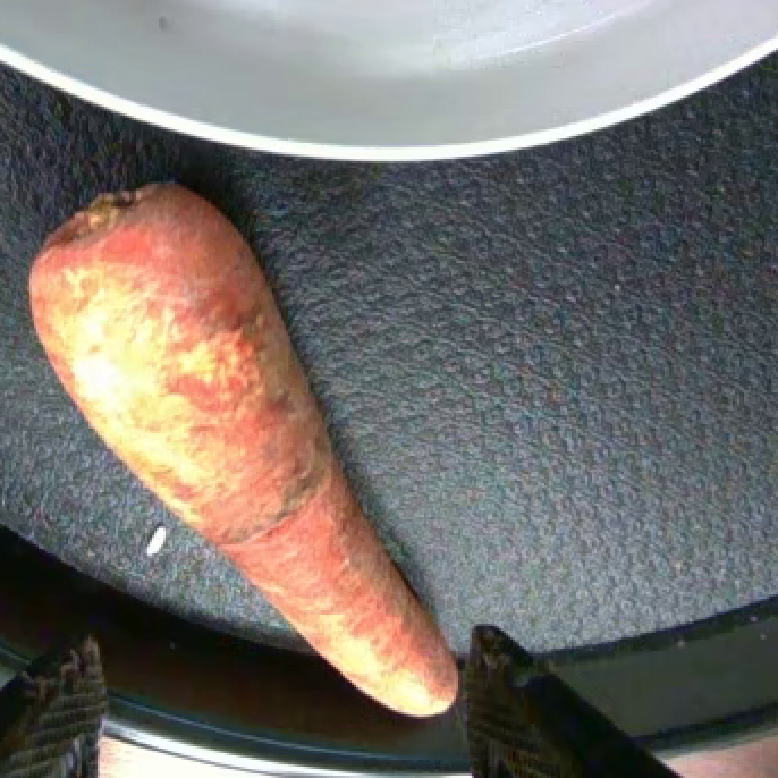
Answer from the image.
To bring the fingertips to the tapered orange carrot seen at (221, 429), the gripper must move 8 mm to the left, 28 mm up and 14 mm forward.
